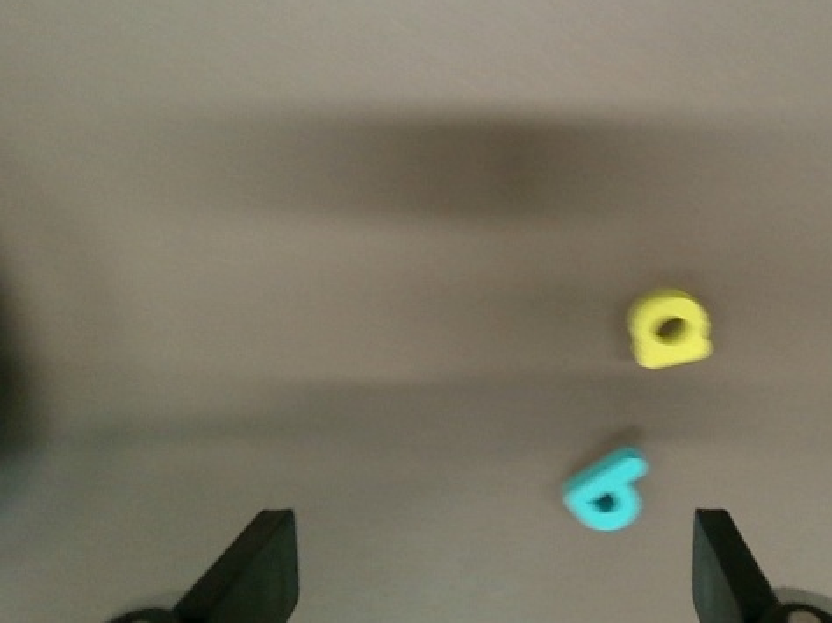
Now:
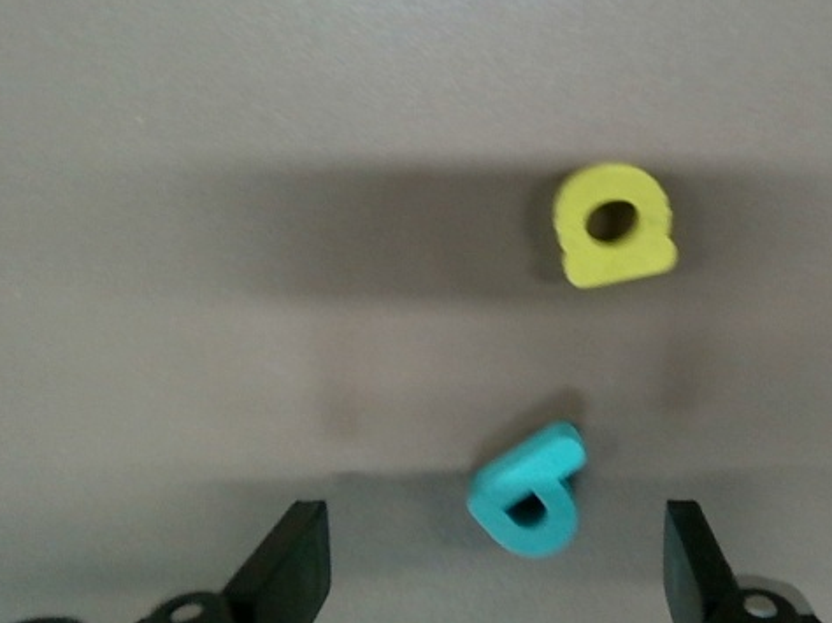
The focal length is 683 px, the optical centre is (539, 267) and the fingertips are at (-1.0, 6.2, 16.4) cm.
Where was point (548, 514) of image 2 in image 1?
[620, 503]
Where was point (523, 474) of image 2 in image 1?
[602, 481]
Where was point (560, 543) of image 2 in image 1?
[629, 520]
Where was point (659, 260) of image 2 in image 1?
[701, 352]
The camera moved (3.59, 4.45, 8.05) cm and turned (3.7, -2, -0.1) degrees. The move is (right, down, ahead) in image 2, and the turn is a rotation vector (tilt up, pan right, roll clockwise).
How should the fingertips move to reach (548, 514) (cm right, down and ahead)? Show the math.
In image 1: (620, 503)
Lens distortion: small
With the camera's turn undone = (620, 503) rotated by (-3.7, 2, 0.1) degrees = (646, 555)
Parallax in x = 646 - 548 = 98 px
Pixels from centre = 646 - 539 = 107 px
Depth = (focal length × move right - pixels from centre × move ahead) / parallax = (683 × 3.59 - 107 × 8.05) / 98 = (2451.97 - 861.35) / 98 = 1590.62 / 98 = 16.2 cm
Right of the camera = (x - centre x) × depth / focal length = (548 - 539) × 16.2 / 683 = 0.2 cm
Down from the camera = (y - centre y) × depth / focal length = (514 - 267) × 16.2 / 683 = 5.9 cm
From the fingertips = (right, down, depth) - fingertips = (0.2, 5.9, 16.2) - (-1.0, 6.2, 16.4) = (1.2, -0.3, -0.2) cm
Between the fingers? yes
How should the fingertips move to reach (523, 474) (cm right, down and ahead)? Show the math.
In image 1: (602, 481)
Lens distortion: small
With the camera's turn undone = (602, 481) rotated by (-3.7, 2, 0.1) degrees = (627, 532)
Parallax in x = 627 - 523 = 104 px
Pixels from centre = 627 - 539 = 88 px
Depth = (focal length × move right - pixels from centre × move ahead) / parallax = (683 × 3.59 - 88 × 8.05) / 104 = (2451.97 - 708.4) / 104 = 1743.57 / 104 = 16.8 cm
Right of the camera = (x - centre x) × depth / focal length = (523 - 539) × 16.8 / 683 = -0.4 cm
Down from the camera = (y - centre y) × depth / focal length = (474 - 267) × 16.8 / 683 = 5.1 cm
From the fingertips = (right, down, depth) - fingertips = (-0.4, 5.1, 16.8) - (-1.0, 6.2, 16.4) = (0.6, -1.1, 0.4) cm
Between the fingers? maybe
